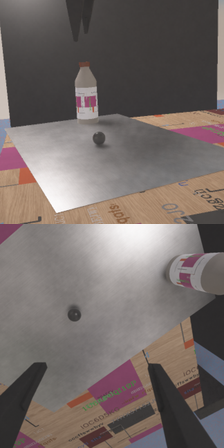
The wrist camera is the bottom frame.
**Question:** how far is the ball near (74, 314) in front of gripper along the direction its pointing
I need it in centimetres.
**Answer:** 18.7 centimetres

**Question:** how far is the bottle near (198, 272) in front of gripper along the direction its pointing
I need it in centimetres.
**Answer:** 18.0 centimetres

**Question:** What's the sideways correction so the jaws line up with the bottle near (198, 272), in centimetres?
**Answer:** Right: 15.2 centimetres

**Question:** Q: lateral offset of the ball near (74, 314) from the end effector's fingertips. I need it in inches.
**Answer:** Left: 2.6 inches

